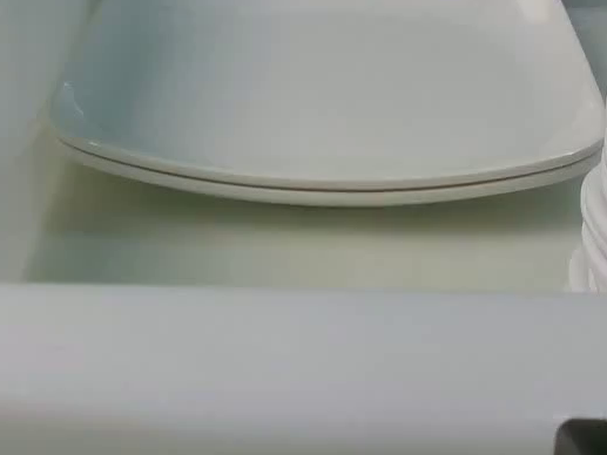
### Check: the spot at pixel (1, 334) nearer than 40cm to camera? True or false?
True.

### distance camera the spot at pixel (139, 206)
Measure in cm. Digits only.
45.9

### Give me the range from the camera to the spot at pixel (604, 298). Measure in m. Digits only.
0.175

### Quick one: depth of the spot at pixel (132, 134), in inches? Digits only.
18.7

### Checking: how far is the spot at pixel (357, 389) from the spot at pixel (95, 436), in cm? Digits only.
3.9

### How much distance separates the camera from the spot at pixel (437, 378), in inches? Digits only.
6.2

